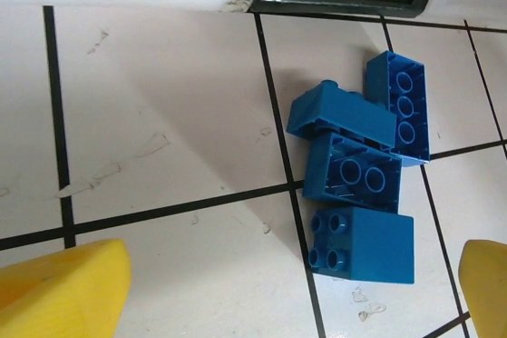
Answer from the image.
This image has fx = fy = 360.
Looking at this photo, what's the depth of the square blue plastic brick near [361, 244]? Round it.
The camera is 0.16m from the square blue plastic brick near [361, 244].
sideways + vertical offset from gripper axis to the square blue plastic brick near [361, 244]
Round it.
The alignment correction needed for the square blue plastic brick near [361, 244] in gripper coordinates is 0.03m to the right and 0.05m down.
